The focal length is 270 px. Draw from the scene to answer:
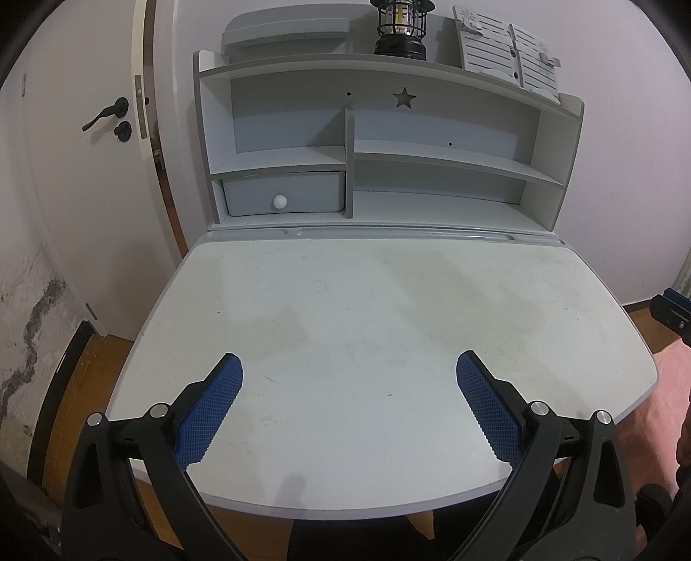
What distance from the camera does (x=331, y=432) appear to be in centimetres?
19.1

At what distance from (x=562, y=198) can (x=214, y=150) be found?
0.730 m

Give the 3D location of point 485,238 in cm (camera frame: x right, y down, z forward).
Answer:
(25.7, -7.7, 43.9)

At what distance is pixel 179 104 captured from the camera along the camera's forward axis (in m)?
0.423

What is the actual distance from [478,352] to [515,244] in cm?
29.6

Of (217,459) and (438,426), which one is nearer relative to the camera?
(217,459)

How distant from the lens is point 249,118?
46.0cm

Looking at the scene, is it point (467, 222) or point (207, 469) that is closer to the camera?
point (207, 469)

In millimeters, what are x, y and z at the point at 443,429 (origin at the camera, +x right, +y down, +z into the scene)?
(83, 127, 189)

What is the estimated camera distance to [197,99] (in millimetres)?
306

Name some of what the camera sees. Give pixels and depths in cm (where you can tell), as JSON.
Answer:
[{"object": "white desk", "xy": [388, 302], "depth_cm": 31.1}, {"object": "small drawer", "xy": [283, 195], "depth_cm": 44.9}, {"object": "door", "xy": [77, 150]}]

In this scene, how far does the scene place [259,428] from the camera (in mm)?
189

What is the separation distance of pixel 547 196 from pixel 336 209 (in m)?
0.505

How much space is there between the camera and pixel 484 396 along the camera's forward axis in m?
0.080

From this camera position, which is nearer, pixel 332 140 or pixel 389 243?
pixel 389 243

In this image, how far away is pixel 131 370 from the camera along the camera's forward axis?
212 mm

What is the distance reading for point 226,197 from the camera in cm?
45.0

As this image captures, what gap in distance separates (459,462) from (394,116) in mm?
581
